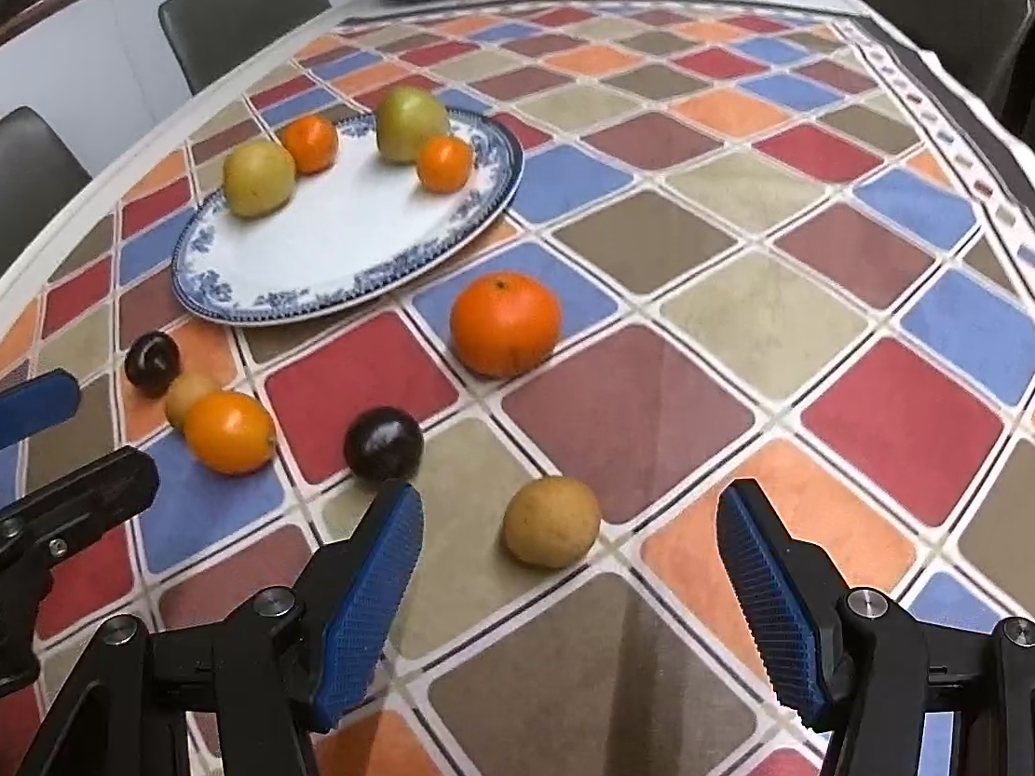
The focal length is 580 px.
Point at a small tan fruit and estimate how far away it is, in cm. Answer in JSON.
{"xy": [552, 518], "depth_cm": 15.1}
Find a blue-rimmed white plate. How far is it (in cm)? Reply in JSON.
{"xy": [356, 228], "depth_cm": 29.4}
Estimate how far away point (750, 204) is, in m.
0.289
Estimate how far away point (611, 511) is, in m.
0.175
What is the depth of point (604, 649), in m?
0.144
